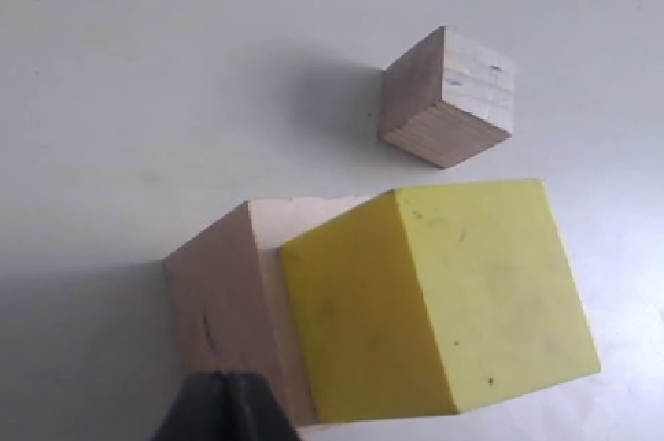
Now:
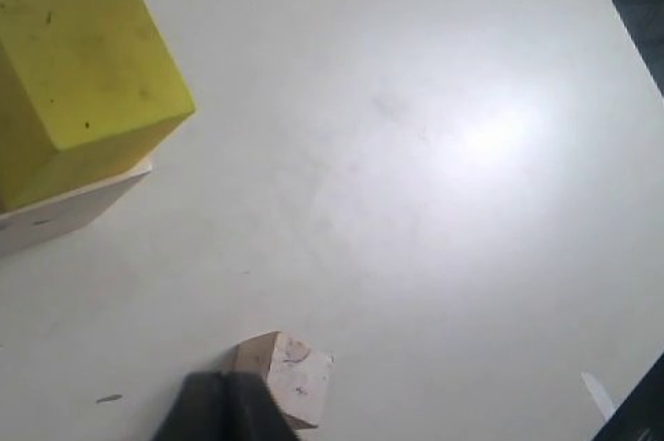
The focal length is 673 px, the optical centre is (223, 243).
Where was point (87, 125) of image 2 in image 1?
[490, 381]
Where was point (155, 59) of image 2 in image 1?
[564, 300]
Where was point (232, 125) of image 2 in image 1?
hidden
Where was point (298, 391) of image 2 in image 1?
out of view
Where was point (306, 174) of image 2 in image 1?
[579, 389]
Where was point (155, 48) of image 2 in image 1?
[564, 285]
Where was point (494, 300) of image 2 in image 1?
out of view
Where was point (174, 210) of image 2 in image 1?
hidden
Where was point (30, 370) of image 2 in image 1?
out of view
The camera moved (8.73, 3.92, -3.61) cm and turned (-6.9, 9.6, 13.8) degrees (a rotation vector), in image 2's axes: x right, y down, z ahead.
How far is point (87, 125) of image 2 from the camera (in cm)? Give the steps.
Same point in image 1: (490, 381)
Lens distortion: small
With the camera's turn undone = (490, 381) rotated by (6.9, -9.6, -13.8) degrees = (379, 244)
Disparity in x = 379 − 87 = 292 px
Pixels from centre = 379 − 223 = 156 px
Depth = (focal length × move right − pixels from centre × move ahead) / disparity = (673 × 8.73 − 156 × (-3.61)) / 292 = (5875.29 − (-563.16)) / 292 = 6438.45 / 292 = 22.0 cm
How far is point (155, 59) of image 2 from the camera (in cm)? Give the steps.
Same point in image 1: (564, 300)
Lens distortion: small
With the camera's turn undone = (564, 300) rotated by (6.9, -9.6, -13.8) degrees = (428, 154)
Disparity in x = 428 − 155 = 273 px
Pixels from centre = 428 − 223 = 205 px
Depth = (focal length × move right − pixels from centre × move ahead) / disparity = (673 × 8.73 − 205 × (-3.61)) / 273 = (5875.29 − (-740.05)) / 273 = 6615.34 / 273 = 24.2 cm
